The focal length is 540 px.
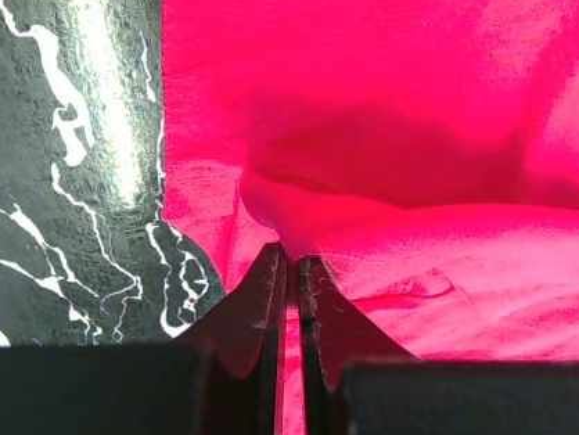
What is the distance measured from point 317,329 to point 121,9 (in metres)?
0.137

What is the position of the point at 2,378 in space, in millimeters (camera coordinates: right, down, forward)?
(-18, 10, 34)

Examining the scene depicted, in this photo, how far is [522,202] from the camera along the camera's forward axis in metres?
0.241

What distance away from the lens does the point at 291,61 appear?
0.192 metres

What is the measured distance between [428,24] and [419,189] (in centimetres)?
7.2

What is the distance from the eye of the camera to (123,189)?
8.37 inches

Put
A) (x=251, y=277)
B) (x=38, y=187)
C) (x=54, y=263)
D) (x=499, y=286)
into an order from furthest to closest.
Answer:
(x=499, y=286) → (x=54, y=263) → (x=38, y=187) → (x=251, y=277)

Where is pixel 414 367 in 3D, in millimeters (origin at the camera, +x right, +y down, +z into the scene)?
(9, 11, 39)

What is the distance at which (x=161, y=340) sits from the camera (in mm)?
83

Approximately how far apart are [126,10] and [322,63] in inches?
2.73

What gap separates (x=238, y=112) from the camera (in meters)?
0.202

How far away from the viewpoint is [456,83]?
20.5cm

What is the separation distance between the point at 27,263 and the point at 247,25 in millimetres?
134

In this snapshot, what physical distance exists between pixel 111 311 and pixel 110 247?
3.6cm

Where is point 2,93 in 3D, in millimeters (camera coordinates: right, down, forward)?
(-99, -43, 184)

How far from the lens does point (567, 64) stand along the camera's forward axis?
20.4 cm

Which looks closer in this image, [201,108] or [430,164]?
[201,108]

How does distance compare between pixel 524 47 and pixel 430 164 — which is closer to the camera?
pixel 524 47

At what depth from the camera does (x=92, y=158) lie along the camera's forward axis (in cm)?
20.3

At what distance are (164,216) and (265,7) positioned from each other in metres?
0.092

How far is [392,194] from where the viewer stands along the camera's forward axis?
23.2 cm

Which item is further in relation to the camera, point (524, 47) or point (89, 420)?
point (524, 47)

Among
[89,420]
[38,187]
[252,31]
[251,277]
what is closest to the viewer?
[89,420]
